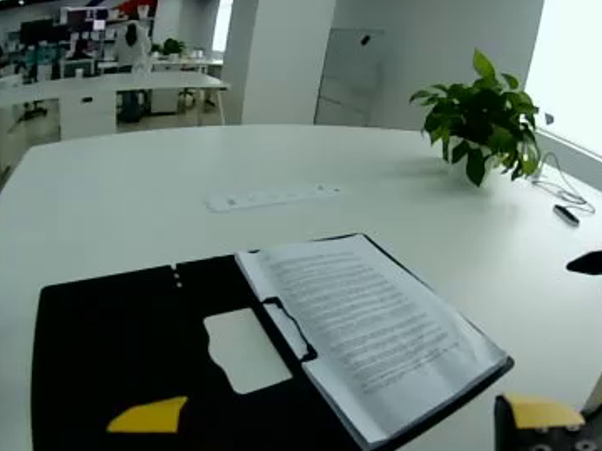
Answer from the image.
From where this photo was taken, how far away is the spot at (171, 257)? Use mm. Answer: It's about 462 mm away.
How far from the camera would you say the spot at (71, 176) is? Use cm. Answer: I'd say 66.6 cm.
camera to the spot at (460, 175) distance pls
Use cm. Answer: Close to 91.3 cm.
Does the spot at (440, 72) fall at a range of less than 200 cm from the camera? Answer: no
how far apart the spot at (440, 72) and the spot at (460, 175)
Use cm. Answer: That's roughly 216.3 cm.
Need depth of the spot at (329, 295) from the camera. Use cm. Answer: 41.3 cm or so.
